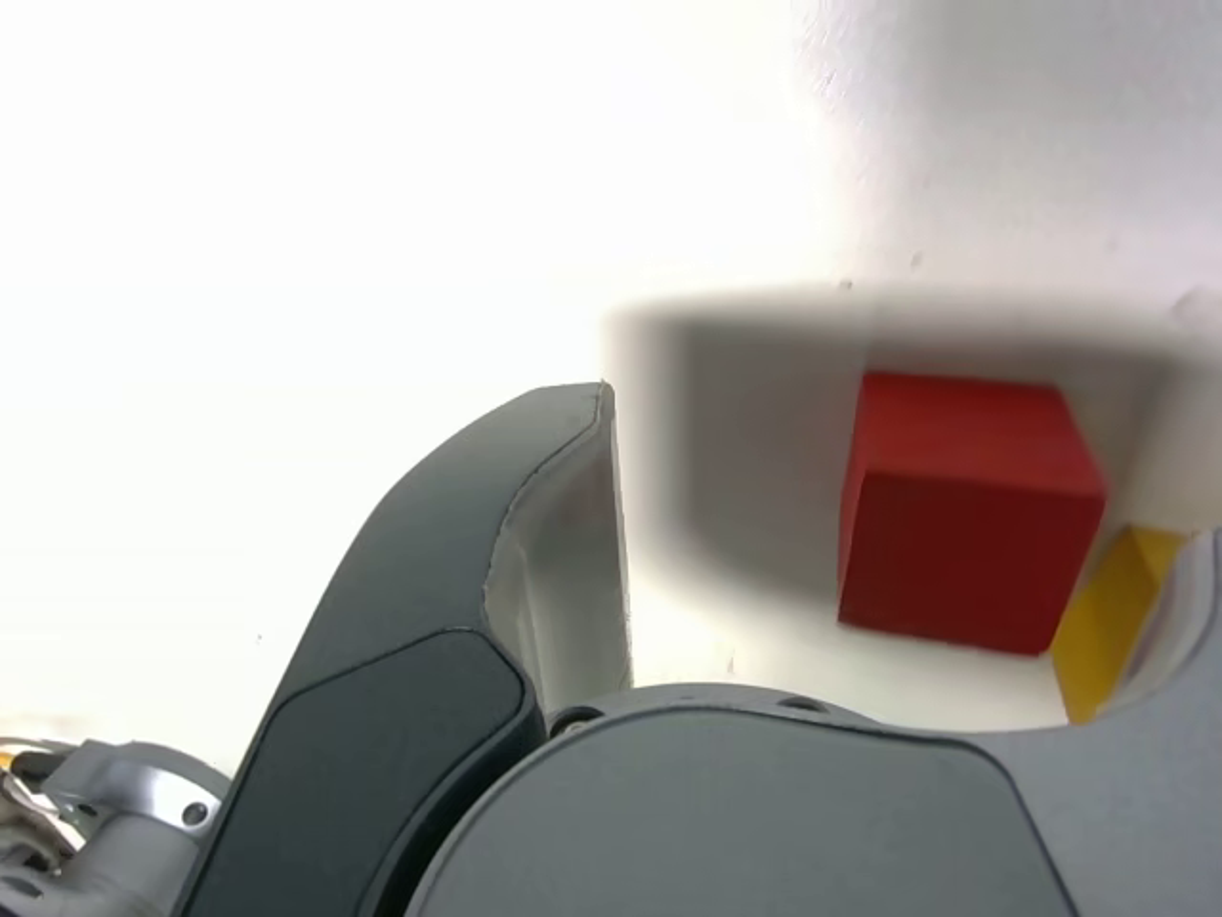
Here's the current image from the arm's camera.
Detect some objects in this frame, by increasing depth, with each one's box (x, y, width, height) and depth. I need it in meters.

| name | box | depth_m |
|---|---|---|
| red cube | [838, 373, 268, 282] | 0.128 |
| yellow block | [1050, 525, 136, 199] | 0.169 |

